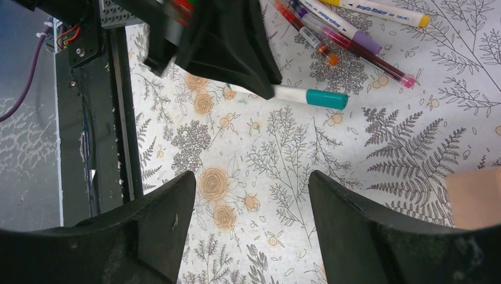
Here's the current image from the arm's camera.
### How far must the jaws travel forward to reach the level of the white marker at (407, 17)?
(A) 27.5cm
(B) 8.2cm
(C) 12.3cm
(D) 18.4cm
(D) 18.4cm

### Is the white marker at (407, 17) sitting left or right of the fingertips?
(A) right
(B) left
(A) right

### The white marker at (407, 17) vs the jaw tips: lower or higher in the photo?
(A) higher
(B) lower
(A) higher

